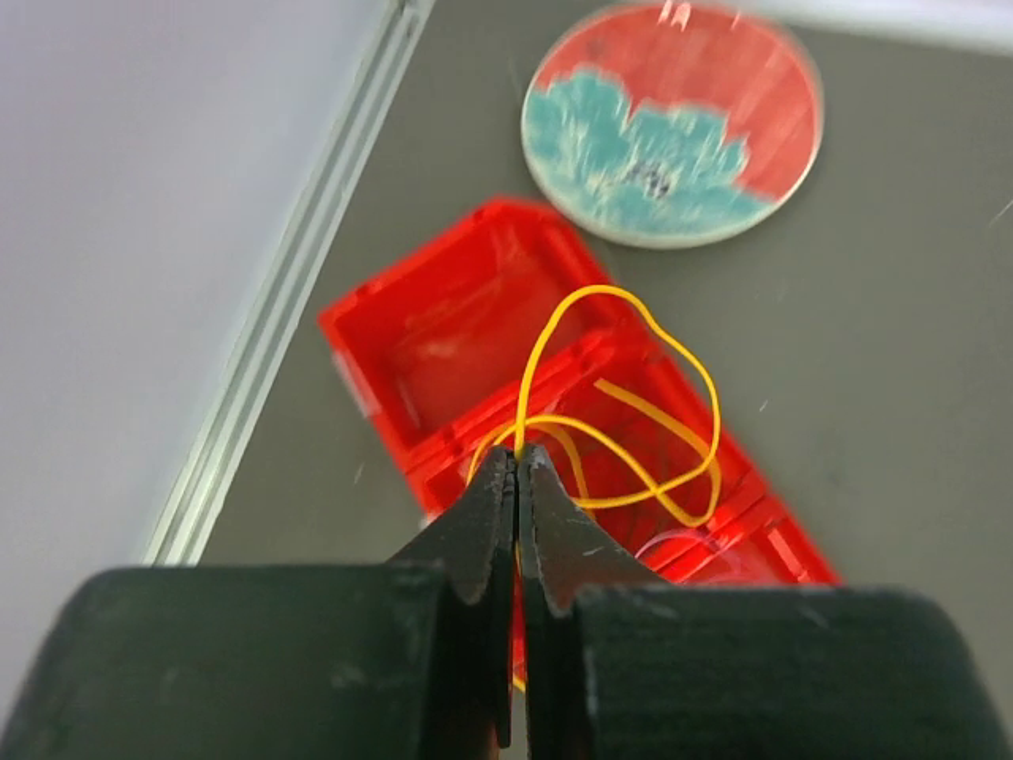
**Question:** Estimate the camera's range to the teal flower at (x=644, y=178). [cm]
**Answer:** 46.8

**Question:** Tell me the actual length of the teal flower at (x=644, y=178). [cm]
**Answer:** 19.3

